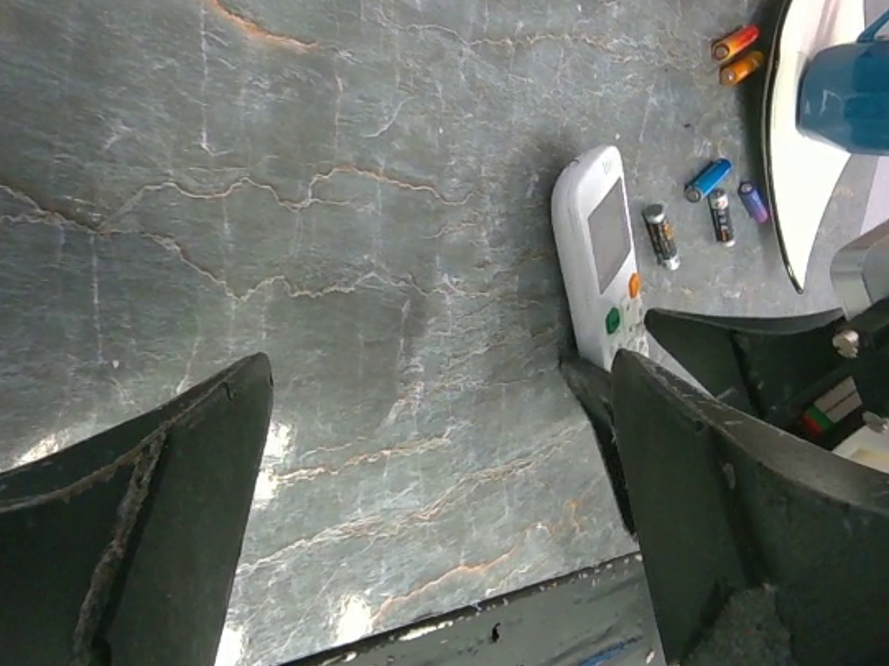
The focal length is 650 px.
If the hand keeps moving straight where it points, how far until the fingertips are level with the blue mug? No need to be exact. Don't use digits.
Twenty-seven centimetres
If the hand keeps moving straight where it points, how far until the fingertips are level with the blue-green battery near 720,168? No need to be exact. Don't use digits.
Twenty-one centimetres
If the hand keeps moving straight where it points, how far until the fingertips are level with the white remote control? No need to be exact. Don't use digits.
Ten centimetres
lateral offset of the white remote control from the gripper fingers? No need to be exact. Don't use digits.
Six centimetres right
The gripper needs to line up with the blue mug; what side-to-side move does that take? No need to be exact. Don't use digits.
Twenty-eight centimetres right
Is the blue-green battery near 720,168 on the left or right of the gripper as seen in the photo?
Right
